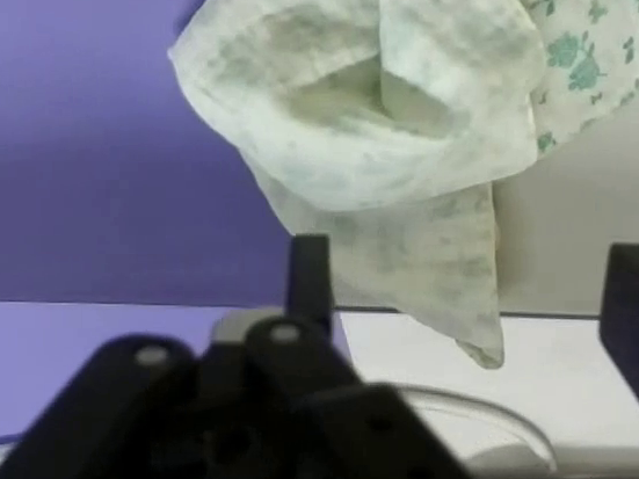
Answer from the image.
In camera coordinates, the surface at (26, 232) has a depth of 37 cm.
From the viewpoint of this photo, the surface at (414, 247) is 38 cm away.
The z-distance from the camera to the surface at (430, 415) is 45 cm.
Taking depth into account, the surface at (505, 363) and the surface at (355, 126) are 17 cm apart.
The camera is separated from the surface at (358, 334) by 42 cm.
